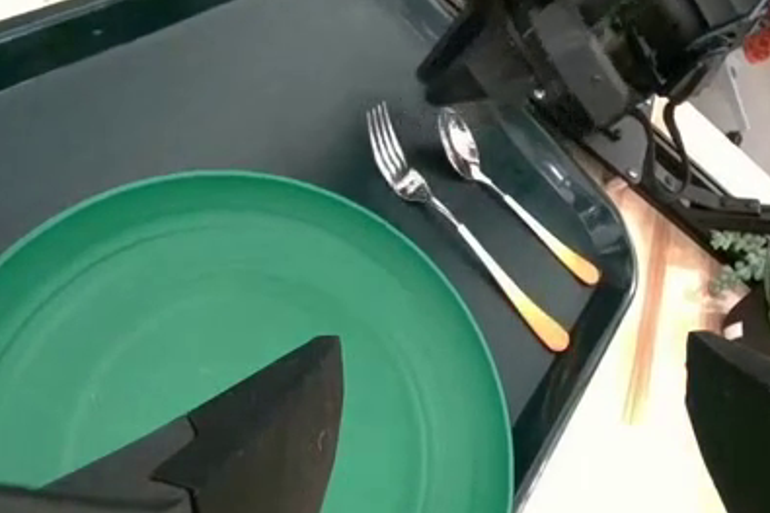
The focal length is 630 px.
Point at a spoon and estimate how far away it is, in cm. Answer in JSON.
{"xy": [455, 131], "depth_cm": 44.4}
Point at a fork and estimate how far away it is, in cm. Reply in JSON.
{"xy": [406, 180], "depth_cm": 42.0}
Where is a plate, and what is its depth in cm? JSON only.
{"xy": [172, 283], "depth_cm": 29.4}
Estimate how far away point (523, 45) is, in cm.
32.0
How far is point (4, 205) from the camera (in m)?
0.280
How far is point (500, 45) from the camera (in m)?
0.343
